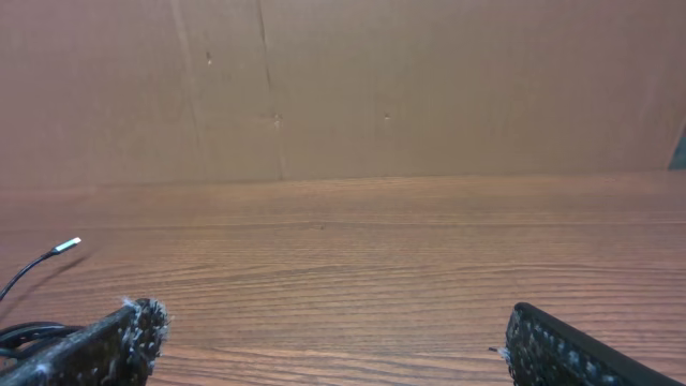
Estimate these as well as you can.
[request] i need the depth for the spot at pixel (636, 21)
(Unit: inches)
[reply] Roughly 20 in
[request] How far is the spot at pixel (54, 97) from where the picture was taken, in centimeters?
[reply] Roughly 63 cm
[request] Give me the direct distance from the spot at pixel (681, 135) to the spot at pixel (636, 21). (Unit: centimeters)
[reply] Roughly 21 cm
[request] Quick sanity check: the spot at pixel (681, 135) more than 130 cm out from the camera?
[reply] No
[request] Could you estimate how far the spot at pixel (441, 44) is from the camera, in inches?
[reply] Roughly 21 in
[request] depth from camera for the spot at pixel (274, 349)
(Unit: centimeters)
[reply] Roughly 31 cm
